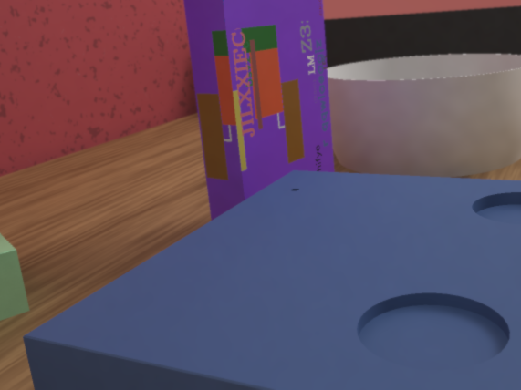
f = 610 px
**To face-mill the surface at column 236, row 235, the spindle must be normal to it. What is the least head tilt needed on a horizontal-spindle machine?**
90°

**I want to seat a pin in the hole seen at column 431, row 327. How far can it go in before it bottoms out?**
0.5 cm

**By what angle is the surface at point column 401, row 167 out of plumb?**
18°

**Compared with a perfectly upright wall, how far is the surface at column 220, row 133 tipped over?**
0°

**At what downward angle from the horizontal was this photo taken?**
17°

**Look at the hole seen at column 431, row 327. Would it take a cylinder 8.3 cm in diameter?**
no

